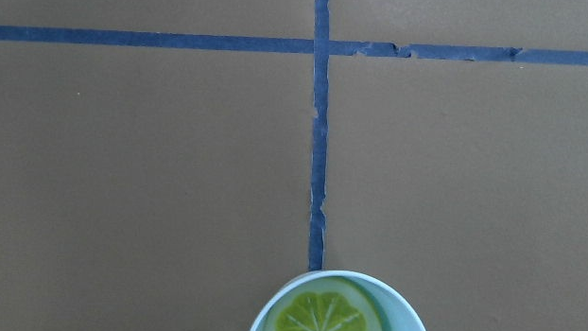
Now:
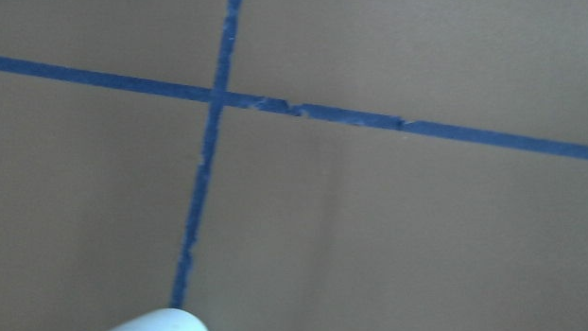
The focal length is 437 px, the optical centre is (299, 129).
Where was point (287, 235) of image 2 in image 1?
[419, 180]
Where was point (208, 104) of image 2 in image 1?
[313, 55]
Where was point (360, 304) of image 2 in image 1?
[508, 244]
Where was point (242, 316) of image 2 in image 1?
[387, 272]
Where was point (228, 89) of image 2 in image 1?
[331, 38]
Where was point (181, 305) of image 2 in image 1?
[321, 270]
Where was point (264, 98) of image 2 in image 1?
[369, 43]
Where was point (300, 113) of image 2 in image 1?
[410, 55]
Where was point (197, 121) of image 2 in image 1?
[304, 74]
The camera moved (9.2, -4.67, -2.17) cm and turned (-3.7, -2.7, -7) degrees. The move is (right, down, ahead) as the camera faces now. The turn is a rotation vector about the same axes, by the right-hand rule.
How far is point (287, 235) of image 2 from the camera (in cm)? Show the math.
Match in image 1: (419, 180)
Lens distortion: small
With the camera's turn undone = (419, 180) rotated by (3.7, 2.7, 7) degrees = (435, 168)
Shift in x = 435 - 287 = 148 px
Pixels from centre = 435 - 299 = 136 px
Depth = (focal length * move right - pixels from centre * move ahead) / shift = (437 * 9.2 - 136 * (-2.17)) / 148 = (4020.4 - (-295.12)) / 148 = 4315.52 / 148 = 29.2 cm
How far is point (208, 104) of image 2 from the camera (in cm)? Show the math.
Match in image 1: (313, 55)
Lens distortion: small
With the camera's turn undone = (313, 55) rotated by (3.7, 2.7, 7) degrees = (345, 29)
Shift in x = 345 - 208 = 137 px
Pixels from centre = 345 - 299 = 46 px
Depth = (focal length * move right - pixels from centre * move ahead) / shift = (437 * 9.2 - 46 * (-2.17)) / 137 = (4020.4 - (-99.82)) / 137 = 4120.22 / 137 = 30.1 cm
